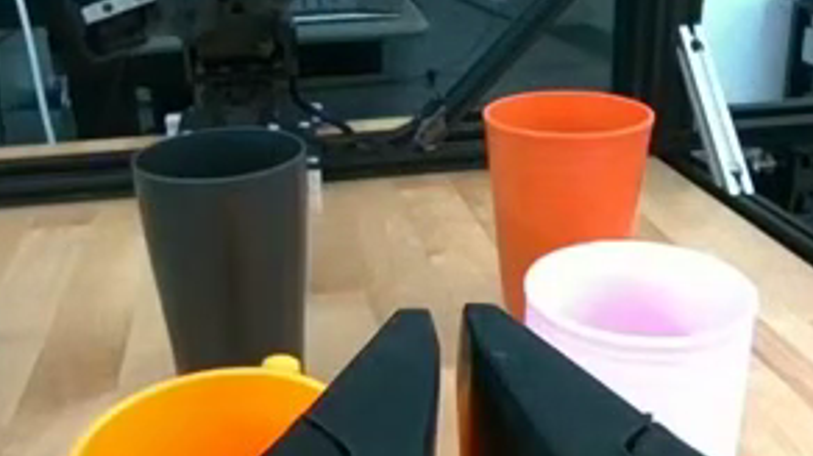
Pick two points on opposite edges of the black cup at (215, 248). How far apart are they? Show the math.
Physical size ≈ 6.7 cm
Edge pixels: (152, 256), (304, 237)
Apparent size = sqrt((304 - 152)^2 + (256 - 237)^2) = 153 px
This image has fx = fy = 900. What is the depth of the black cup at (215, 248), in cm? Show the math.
Distance = focal length * physical size / apparent size = 900 * 6.7 / 153 = 39.4 cm
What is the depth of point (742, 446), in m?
0.40
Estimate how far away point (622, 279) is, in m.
0.39
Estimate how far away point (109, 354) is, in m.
0.50
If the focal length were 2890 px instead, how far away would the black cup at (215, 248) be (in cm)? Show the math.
Distance = focal length * physical size / apparent size = 2890 * 6.7 / 153 = 126.6 cm
